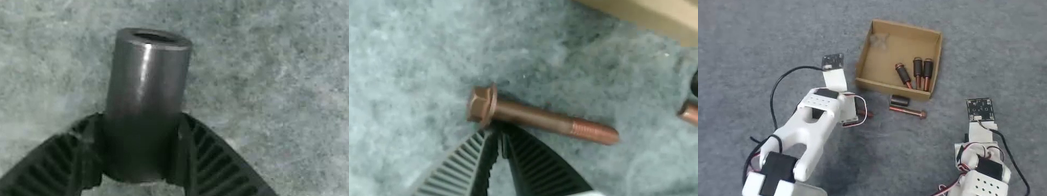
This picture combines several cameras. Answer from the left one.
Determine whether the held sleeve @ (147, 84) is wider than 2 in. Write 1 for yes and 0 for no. 0
